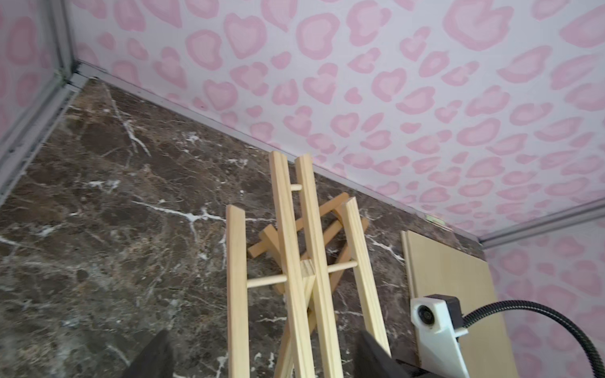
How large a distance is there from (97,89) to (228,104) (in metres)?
0.246

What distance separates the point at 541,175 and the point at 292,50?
63.0 centimetres

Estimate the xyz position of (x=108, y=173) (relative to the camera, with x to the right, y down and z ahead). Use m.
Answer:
(-0.325, -0.024, 0.405)

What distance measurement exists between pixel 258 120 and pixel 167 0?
26.1 cm

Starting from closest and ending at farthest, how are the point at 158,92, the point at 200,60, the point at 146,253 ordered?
1. the point at 146,253
2. the point at 200,60
3. the point at 158,92

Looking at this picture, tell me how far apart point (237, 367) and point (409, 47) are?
48.7 centimetres

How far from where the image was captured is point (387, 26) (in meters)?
0.442

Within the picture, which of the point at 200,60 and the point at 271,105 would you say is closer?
the point at 200,60

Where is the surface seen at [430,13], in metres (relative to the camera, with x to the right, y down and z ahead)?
(0.183, -0.241, 0.429)

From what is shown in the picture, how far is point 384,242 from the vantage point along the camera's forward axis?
0.686m

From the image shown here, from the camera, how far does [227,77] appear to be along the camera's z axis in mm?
507

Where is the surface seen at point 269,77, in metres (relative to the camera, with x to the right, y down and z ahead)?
(-0.065, -0.198, 0.508)

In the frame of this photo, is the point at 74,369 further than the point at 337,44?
No

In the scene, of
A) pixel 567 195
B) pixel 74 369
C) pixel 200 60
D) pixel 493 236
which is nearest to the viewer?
pixel 74 369

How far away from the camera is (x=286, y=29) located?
0.441 meters

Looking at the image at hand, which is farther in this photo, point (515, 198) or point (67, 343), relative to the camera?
point (515, 198)

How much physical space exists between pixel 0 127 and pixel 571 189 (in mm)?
1172

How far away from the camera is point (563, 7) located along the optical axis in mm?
429

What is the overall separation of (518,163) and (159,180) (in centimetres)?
75.8

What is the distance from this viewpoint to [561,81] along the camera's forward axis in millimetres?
516

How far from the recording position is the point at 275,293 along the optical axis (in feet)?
1.573

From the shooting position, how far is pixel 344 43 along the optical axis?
1.512ft

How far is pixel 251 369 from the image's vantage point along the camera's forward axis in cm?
40.7
